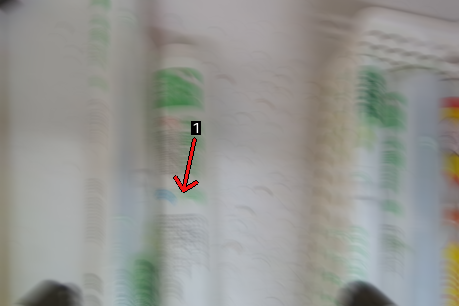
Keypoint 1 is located 12.5 cm from the end effector's fingertips.
